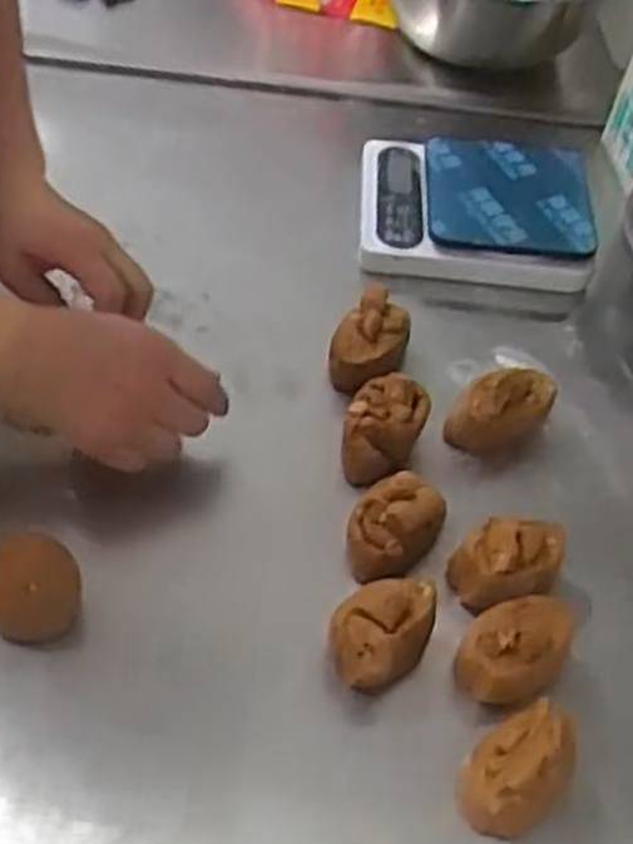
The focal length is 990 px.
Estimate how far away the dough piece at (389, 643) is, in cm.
54.5
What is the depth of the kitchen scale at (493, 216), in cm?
76.6
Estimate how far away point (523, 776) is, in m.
0.473
